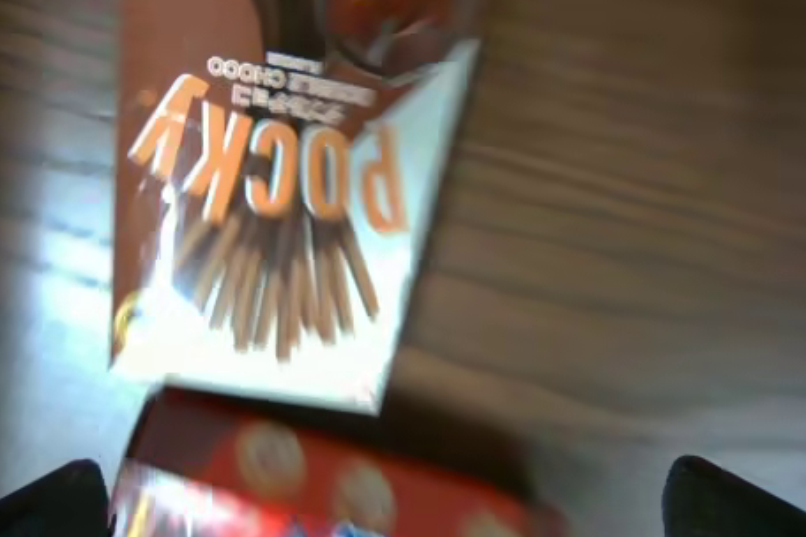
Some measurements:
Is the gripper more to the left than the Pocky box @ column 287, row 207 is? -> Nope
In gripper-forward terms, how far away is the Pocky box @ column 287, row 207 from the tips (inches)? Round it. Spell it out. -> Two inches
To point directly at the Pocky box @ column 287, row 207, which way does the arm need to shift in the wrist camera view, upward or downward? -> Up
